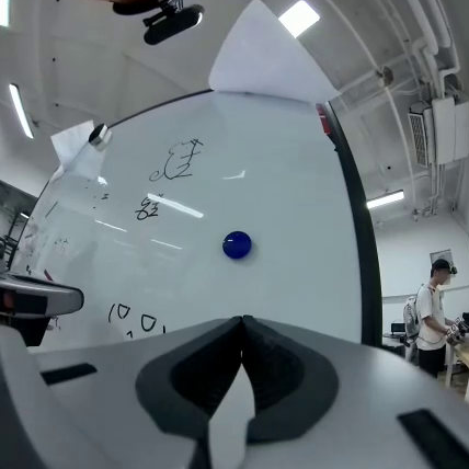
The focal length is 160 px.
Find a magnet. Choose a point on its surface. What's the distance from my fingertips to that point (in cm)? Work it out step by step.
Where the fingertips would meet: pixel (234, 311), depth ≈ 10.7 cm
Magnet: pixel (237, 244), depth ≈ 16.3 cm
Forward = object depth − fingertip depth = 16.3 − 10.7 = 5.6 cm
Right of the fingertips ≈ 0.0 cm
Down from the fingertips ≈ -4.2 cm
Distance = √(forward² + right² + down²) = √(5.6² + 0.0² + (-4.2)²) = 7.0 cm
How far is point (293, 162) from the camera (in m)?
0.207
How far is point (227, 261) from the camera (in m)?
0.167
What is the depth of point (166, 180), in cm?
24.3
